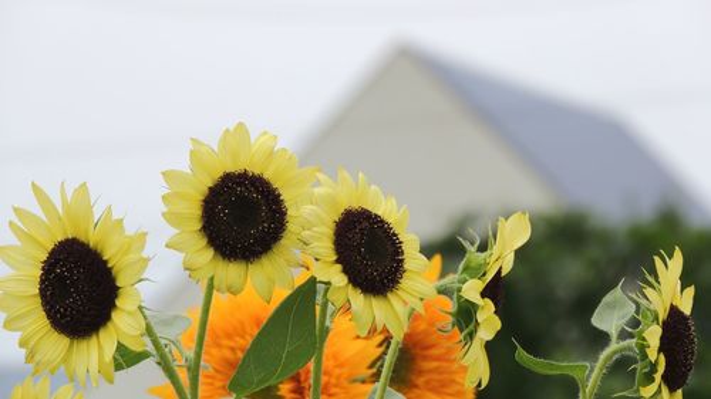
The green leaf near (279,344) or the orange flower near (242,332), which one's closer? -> green leaf
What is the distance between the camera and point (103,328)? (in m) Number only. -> 1.64
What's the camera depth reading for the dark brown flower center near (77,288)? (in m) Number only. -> 1.65
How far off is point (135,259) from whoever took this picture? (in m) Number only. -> 1.62
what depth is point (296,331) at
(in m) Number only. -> 1.65
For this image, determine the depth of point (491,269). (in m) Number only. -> 1.73
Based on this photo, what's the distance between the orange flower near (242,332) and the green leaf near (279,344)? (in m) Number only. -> 0.26
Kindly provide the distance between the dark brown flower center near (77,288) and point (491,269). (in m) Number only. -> 0.31
